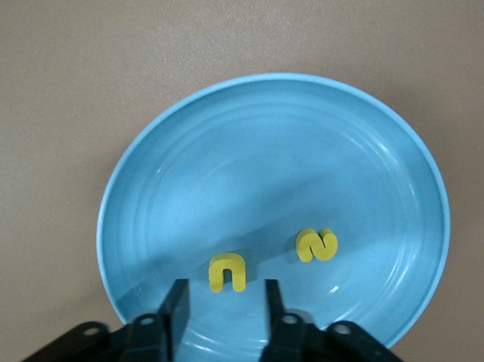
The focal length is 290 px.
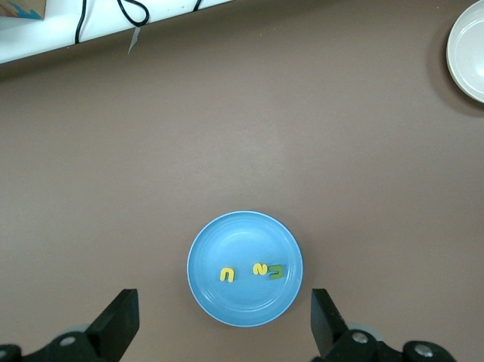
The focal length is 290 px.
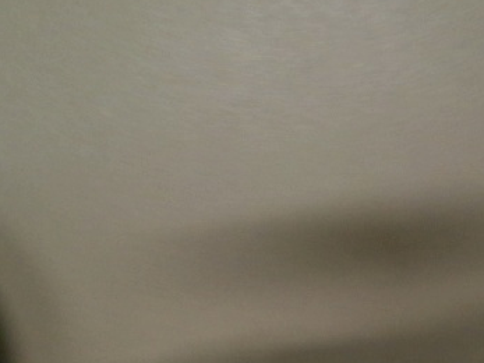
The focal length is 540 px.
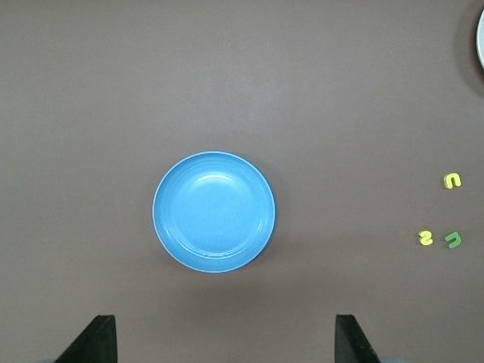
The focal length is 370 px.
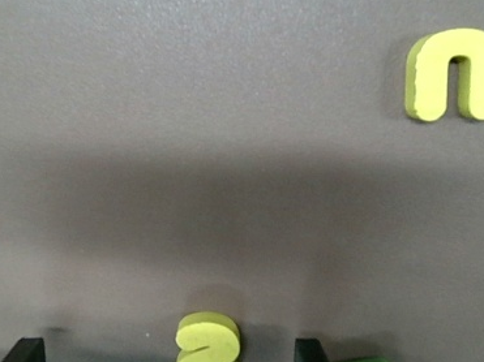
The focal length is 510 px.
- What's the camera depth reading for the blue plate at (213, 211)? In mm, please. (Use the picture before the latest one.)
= 618
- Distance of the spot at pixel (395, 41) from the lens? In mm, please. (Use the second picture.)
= 530
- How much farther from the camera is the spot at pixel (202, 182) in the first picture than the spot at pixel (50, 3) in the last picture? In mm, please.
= 37
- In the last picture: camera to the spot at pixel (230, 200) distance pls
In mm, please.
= 148
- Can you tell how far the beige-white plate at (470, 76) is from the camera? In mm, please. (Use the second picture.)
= 521
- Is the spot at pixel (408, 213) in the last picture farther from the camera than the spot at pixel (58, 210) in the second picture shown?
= nope
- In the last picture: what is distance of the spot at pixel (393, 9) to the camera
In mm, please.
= 138
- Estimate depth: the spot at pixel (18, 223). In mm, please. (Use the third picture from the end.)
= 256
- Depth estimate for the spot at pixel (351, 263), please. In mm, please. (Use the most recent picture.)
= 153
